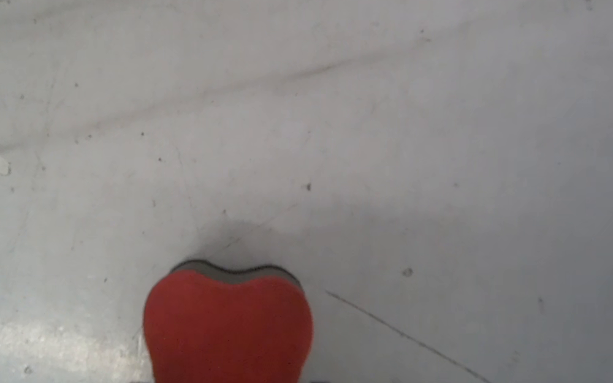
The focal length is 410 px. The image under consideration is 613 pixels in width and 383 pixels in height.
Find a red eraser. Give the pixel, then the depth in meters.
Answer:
(227,344), 0.085 meters

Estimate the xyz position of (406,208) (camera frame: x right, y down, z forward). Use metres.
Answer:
(0.024, 0.004, 0.112)

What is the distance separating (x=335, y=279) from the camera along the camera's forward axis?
110 millimetres

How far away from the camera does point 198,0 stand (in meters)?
0.104

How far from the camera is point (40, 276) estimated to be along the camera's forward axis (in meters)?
0.101

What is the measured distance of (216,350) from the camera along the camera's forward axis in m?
0.084

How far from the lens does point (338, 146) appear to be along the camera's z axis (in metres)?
0.109

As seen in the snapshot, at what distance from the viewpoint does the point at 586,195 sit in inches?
4.60

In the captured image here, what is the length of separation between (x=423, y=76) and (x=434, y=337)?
0.062 metres

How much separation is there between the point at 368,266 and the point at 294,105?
0.043 meters

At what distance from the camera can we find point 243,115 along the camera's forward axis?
106mm

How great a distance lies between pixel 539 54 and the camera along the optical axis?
0.115m

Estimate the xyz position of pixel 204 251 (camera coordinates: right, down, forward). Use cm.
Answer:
(-2.7, 1.5, 10.6)

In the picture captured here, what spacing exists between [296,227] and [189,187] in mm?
30

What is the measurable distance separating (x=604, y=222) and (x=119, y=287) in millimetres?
123
